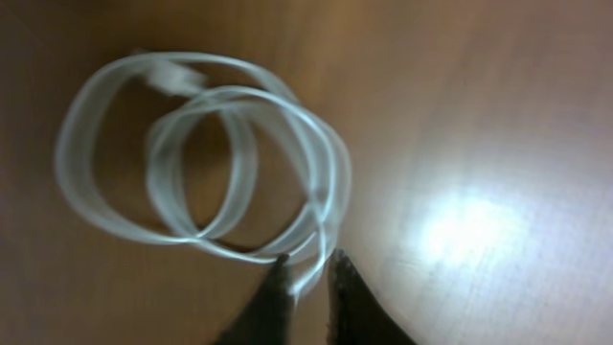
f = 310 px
the surface at (x=77, y=252) camera distance = 0.18 meters
the surface at (x=174, y=147) depth = 0.16 meters
lens-to-surface at (x=74, y=177) distance = 0.17 meters
the surface at (x=262, y=39) to the surface at (x=537, y=50) dist = 0.13 meters
the surface at (x=277, y=201) observed depth = 0.17 meters
distance from camera to the surface at (x=262, y=39) = 0.15 meters
distance camera to the surface at (x=550, y=77) = 0.15 meters
